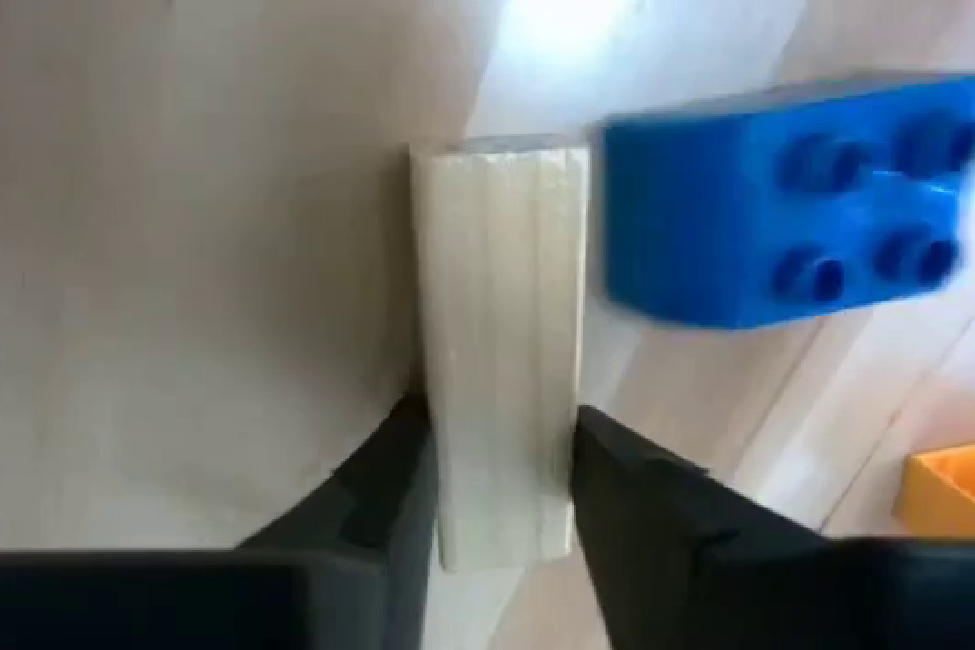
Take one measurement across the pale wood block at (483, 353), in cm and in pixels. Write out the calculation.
Real size ≈ 2.4 cm
Edge pixels: (425, 353), (578, 353)
Size in the image = 578 − 425 = 153 px
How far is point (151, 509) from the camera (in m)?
0.114
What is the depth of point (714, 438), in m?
0.124
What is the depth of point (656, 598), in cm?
7.1
